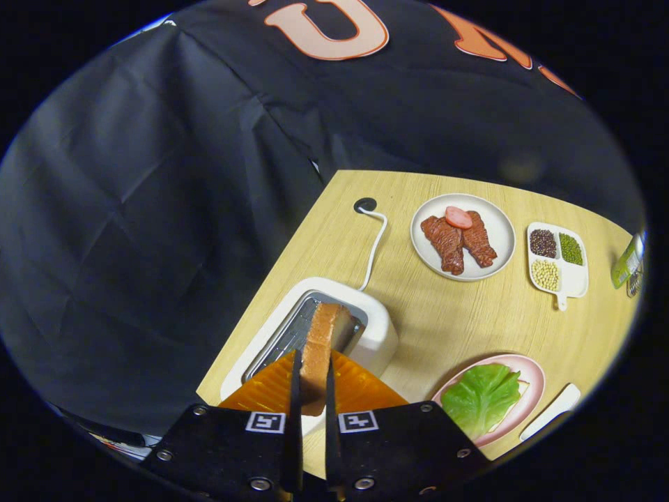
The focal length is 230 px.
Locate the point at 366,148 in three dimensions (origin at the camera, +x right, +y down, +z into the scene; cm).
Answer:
(12.7, -44.3, 78.5)

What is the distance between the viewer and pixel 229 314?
87.3 centimetres

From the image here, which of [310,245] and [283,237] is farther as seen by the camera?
[283,237]

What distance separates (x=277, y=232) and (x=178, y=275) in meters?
0.475

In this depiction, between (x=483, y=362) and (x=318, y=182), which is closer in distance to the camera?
(x=483, y=362)

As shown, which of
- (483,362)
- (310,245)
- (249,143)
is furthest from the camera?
(249,143)

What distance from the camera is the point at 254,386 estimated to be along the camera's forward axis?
8.7 centimetres

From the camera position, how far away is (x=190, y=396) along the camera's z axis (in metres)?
0.682

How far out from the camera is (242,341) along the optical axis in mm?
429

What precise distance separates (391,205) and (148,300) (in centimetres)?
82.3

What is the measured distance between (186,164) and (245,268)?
555 mm

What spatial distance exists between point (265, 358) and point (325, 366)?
0.451 ft

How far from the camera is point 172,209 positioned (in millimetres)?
615

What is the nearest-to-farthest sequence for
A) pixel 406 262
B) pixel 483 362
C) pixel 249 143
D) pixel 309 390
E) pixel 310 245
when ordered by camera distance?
pixel 309 390
pixel 483 362
pixel 406 262
pixel 310 245
pixel 249 143

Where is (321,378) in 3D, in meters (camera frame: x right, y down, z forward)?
(-0.005, 0.078, 0.104)

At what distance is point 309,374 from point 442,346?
281mm

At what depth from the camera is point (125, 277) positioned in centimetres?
49.0

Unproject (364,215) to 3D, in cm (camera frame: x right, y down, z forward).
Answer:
(7.2, -9.8, 53.9)

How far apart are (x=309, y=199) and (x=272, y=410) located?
3.327 feet

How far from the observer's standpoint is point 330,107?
670 millimetres

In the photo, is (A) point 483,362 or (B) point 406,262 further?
(B) point 406,262

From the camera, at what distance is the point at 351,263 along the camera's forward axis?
462 millimetres

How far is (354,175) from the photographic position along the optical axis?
669 millimetres
